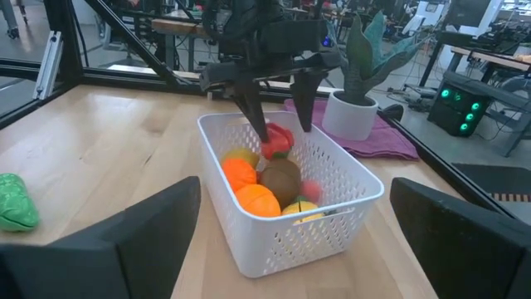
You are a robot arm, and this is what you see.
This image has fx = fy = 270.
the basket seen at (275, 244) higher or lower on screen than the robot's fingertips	Lower.
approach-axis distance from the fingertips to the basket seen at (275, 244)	8.7 cm.
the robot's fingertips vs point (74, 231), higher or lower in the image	Higher.
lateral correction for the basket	Left 0.1 cm.
